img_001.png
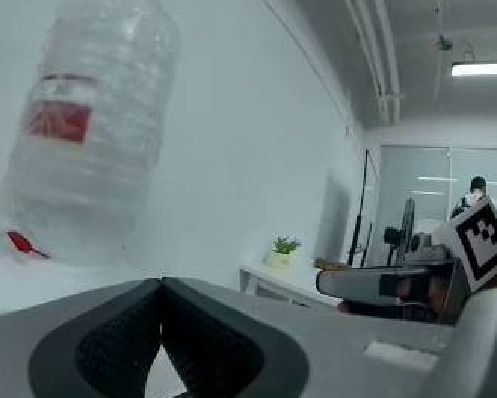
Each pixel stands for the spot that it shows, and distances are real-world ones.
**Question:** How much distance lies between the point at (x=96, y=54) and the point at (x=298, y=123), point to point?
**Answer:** 139.7cm.

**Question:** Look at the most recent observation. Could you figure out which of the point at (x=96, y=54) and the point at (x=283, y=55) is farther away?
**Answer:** The point at (x=283, y=55).

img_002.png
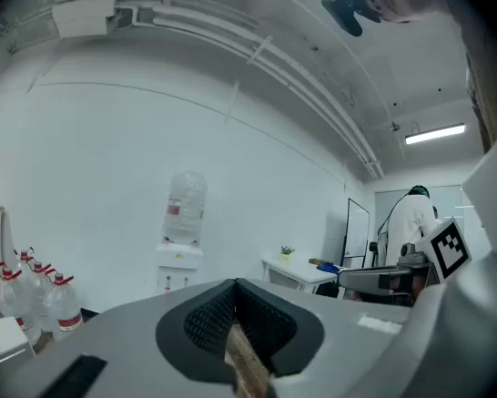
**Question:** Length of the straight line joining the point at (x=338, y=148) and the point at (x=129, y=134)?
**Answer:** 341.7cm.

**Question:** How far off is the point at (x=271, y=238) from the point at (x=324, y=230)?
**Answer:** 109.6cm.

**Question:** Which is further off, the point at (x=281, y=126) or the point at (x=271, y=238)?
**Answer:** The point at (x=281, y=126).

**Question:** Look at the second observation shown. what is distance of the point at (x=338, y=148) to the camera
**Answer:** 258.6cm.

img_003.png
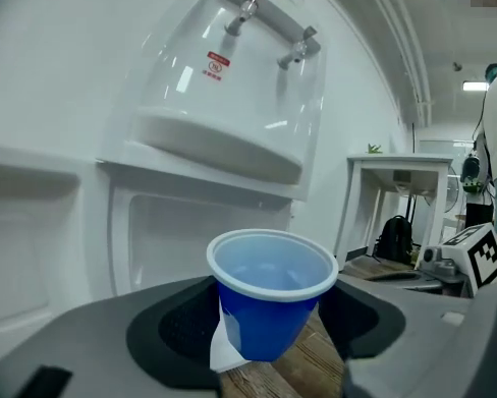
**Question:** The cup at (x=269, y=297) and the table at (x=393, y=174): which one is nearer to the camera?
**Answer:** The cup.

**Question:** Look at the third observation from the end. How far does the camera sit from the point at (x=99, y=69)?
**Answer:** 24.1cm.

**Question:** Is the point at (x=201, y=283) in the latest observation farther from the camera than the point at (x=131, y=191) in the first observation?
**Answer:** Nope.

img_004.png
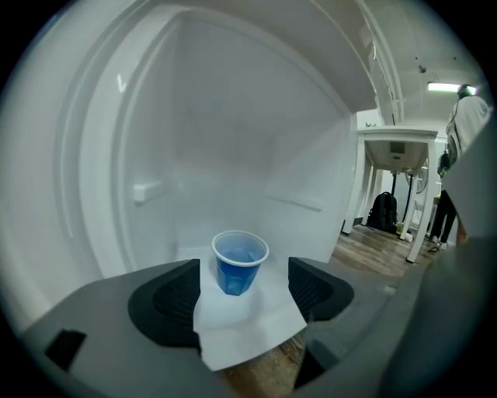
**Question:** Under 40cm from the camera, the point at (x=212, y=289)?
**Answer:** Yep.

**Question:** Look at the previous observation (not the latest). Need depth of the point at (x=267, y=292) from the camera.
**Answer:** 6.4cm.

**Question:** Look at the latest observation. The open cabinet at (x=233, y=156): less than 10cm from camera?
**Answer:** Nope.

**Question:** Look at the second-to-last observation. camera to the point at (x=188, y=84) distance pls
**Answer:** 16.6cm.

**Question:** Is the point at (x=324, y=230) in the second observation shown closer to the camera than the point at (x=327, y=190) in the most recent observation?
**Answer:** Nope.

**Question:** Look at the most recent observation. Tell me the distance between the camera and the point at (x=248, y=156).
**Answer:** 23.6cm.

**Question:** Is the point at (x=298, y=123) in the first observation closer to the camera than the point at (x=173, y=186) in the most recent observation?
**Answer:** Nope.

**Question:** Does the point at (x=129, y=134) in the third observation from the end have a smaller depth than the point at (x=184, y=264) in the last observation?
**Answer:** Nope.

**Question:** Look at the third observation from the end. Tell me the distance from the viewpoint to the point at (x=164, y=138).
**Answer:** 101.5cm.

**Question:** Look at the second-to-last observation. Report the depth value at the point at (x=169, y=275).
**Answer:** 35.6cm.

